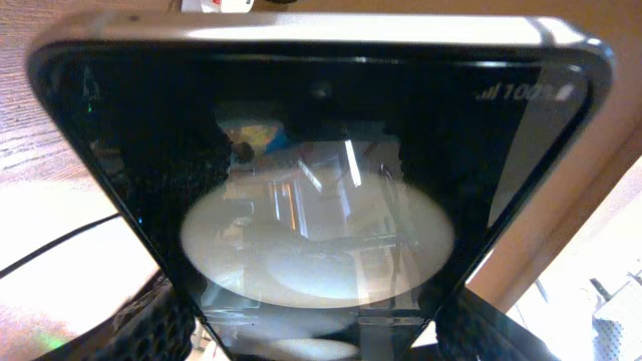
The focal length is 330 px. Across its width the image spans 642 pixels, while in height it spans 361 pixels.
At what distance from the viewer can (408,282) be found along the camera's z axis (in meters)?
0.080

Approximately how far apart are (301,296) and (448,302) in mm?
39

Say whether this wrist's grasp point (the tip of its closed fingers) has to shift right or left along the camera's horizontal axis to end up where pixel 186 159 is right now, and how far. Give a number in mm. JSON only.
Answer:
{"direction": "left", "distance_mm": 22}

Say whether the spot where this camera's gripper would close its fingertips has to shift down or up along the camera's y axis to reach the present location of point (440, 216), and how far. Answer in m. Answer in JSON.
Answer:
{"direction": "up", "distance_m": 0.027}

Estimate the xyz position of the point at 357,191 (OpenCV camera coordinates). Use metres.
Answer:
(0.007, 0.002, 0.062)

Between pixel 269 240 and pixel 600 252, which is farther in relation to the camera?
pixel 600 252

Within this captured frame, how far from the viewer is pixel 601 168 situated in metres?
0.698

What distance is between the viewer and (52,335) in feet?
1.152

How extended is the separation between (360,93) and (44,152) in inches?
11.66

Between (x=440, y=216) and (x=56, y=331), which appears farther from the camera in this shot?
(x=56, y=331)

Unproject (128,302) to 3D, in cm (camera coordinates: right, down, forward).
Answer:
(-30.0, 18.9, 50.3)

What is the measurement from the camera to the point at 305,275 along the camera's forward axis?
7.8 centimetres

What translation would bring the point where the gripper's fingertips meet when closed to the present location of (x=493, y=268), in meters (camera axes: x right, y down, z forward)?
(0.445, 0.192, 0.745)

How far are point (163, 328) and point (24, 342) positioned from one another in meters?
0.365

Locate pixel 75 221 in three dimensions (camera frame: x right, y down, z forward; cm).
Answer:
(-23.8, 3.9, 31.1)

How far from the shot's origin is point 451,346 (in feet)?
0.288

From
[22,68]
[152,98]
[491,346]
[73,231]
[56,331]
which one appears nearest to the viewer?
[152,98]

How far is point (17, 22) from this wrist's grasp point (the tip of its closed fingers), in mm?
245

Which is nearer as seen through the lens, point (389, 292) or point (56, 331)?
point (389, 292)

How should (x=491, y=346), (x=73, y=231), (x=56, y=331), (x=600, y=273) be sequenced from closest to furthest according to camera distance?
1. (x=491, y=346)
2. (x=73, y=231)
3. (x=56, y=331)
4. (x=600, y=273)

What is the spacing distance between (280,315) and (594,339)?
252.6 cm

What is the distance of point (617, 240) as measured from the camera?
2191 millimetres

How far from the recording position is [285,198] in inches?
2.48

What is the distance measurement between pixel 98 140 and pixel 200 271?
0.127 ft

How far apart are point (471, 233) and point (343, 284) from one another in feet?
0.107

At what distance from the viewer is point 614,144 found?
0.676 metres

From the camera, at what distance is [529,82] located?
0.045 m
